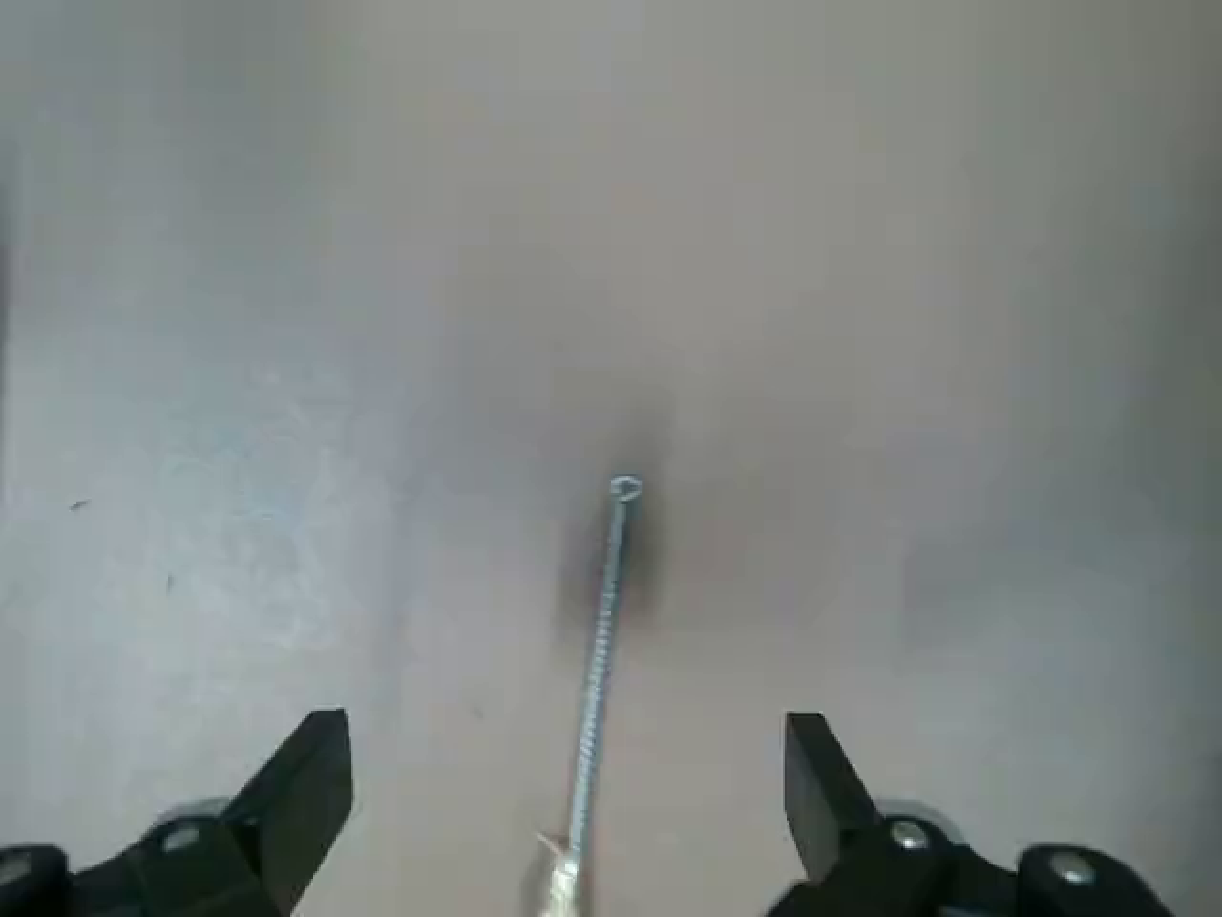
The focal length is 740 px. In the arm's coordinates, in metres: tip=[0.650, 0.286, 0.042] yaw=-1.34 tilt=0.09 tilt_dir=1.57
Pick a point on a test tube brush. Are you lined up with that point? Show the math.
Test tube brush: pixel (596, 652)
Spot straight below the gripper: (594, 656)
Offset right in the image: about 0.001 m
Offset up in the image: about 0.001 m
Image right, in the arm's axes = (cos(yaw), sin(yaw)) = (cos(-1.34), sin(-1.34)) = (0.229, -0.973)
Image up, in the arm's axes = (-sin(yaw), cos(yaw)) = (0.973, 0.229)
Move = offset right * image right + offset up * image up = 0.001 * (0.229, -0.973) + 0.001 * (0.973, 0.229) = (0.001, -0.001) m
Target = tip + move = (0.650, 0.286) + (0.001, -0.001) = (0.651, 0.285) m
Distance to move = sqrt(0.001^2 + (-0.001)^2) = 0.001 m
Lined up (within 0.02 m)? 0.001 < 0.02, so yes
